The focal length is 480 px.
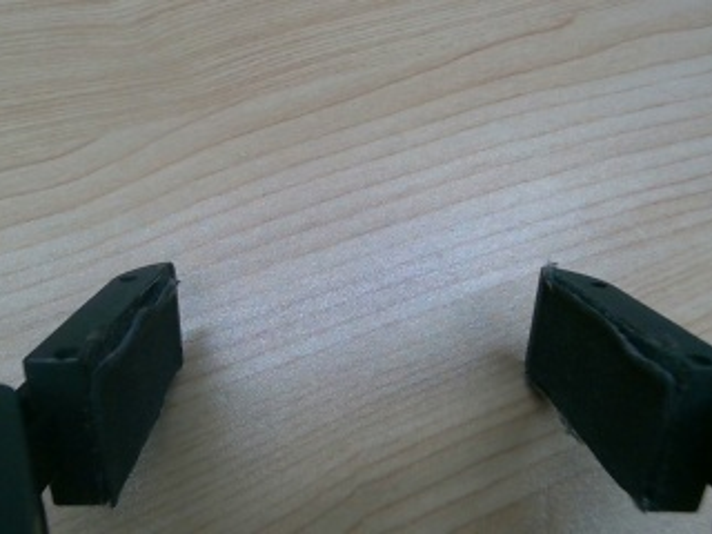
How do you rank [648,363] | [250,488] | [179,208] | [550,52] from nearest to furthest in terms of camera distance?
[648,363], [250,488], [179,208], [550,52]

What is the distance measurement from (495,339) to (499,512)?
0.120 ft

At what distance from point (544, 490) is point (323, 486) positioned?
0.045 m

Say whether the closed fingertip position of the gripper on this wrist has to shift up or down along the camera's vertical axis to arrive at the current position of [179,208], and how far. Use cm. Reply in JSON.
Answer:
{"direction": "up", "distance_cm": 2.3}

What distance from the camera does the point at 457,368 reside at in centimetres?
11.2

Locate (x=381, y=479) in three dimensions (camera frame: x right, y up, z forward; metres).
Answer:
(0.005, -0.044, 0.100)

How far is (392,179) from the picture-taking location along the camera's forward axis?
0.439 ft

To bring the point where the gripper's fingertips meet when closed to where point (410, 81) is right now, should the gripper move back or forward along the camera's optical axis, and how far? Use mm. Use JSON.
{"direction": "forward", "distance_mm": 38}

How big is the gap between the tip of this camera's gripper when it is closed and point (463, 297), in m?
0.028

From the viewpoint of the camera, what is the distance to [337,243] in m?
0.123

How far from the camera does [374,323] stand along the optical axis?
11.5 centimetres

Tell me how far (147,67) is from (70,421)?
0.122 metres

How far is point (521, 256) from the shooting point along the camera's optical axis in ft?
0.416

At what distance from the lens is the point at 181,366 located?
0.104m

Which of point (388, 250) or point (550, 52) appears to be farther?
point (550, 52)

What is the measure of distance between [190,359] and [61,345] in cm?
4.8

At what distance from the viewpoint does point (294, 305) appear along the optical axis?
115 millimetres

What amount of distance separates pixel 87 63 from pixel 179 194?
61 mm

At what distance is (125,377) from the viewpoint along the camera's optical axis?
0.220 ft

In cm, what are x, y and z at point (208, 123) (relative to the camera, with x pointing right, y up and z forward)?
(-4.3, 4.2, 13.7)

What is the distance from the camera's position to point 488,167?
0.138m

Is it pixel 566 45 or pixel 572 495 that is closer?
pixel 572 495

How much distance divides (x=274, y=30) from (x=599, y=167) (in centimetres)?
10.9

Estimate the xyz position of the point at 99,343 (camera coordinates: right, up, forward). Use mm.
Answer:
(-35, -10, 63)

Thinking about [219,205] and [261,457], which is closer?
[261,457]

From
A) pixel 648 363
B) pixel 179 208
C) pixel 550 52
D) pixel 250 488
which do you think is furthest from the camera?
pixel 550 52

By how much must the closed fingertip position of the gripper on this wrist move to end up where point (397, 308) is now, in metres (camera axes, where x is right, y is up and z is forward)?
(0.011, -0.002, 0.003)
